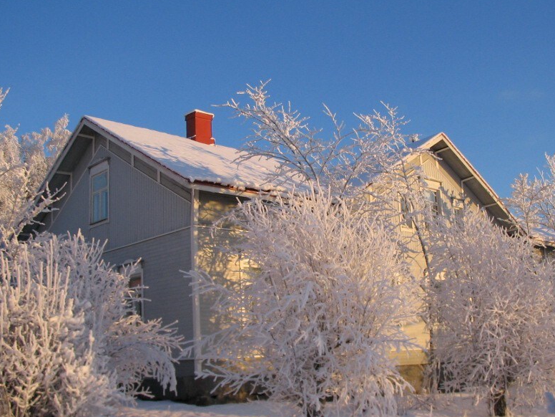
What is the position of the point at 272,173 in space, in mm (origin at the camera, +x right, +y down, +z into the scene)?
(-114, -768, 13008)

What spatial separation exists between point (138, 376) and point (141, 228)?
4564 millimetres

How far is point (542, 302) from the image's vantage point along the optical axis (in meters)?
10.1

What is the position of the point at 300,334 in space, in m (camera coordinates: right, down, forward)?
(0.29, 1.61, 7.39)

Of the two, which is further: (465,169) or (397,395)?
(465,169)

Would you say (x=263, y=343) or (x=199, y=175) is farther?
(x=199, y=175)

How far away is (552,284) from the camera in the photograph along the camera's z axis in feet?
35.1

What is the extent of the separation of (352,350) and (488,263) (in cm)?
420

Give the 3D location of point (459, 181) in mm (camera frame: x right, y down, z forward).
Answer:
(6005, -887, 18989)

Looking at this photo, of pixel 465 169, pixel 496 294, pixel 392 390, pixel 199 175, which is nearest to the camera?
pixel 392 390

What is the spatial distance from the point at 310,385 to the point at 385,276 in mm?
1761

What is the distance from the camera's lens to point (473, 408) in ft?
37.0

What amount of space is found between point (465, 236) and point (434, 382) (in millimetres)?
2829

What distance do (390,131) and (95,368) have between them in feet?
28.2

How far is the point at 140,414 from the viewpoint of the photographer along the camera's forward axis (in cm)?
1029

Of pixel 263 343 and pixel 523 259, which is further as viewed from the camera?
pixel 523 259

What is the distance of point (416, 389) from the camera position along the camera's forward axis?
14391 millimetres

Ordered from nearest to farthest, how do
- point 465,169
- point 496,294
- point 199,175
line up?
point 496,294 < point 199,175 < point 465,169

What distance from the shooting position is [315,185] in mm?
12536

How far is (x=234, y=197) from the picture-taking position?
13234 mm

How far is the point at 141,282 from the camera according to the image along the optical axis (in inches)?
537

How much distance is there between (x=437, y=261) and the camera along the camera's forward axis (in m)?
11.5

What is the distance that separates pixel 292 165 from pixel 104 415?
7068mm
